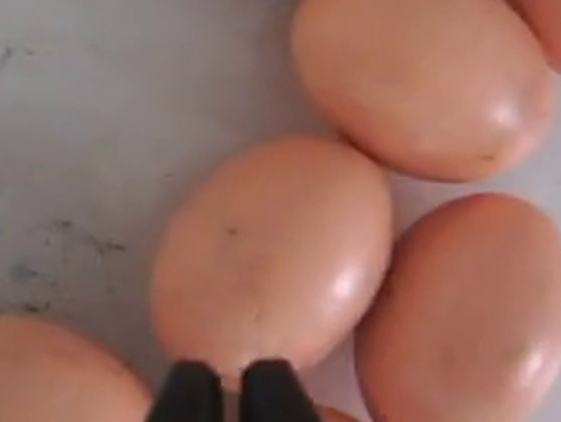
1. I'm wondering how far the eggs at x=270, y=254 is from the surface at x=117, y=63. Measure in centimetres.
6.9 cm
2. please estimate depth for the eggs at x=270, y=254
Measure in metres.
0.190 m
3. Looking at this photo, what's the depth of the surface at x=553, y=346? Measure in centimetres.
20.9 cm
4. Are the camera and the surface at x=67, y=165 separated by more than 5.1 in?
yes
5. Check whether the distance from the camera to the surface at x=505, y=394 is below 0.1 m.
no
